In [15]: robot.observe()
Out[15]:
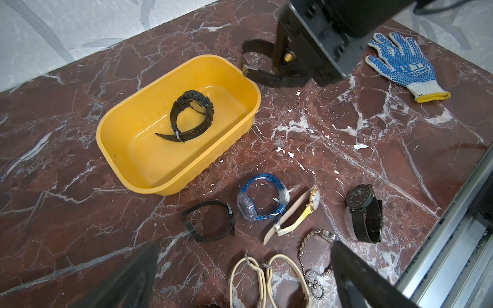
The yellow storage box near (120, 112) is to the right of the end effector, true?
No.

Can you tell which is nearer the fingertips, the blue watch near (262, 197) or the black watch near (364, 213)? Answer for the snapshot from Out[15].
The blue watch.

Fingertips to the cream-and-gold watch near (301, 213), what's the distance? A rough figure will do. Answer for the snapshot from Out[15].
Roughly 20 cm.

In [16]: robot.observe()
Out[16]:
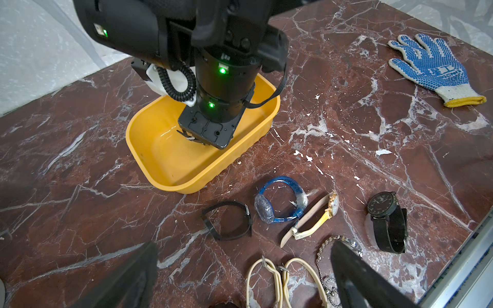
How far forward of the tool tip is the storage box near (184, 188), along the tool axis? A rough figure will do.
Roughly 13 cm.

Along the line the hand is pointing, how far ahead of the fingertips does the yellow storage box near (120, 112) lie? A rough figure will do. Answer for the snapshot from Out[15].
Roughly 22 cm.

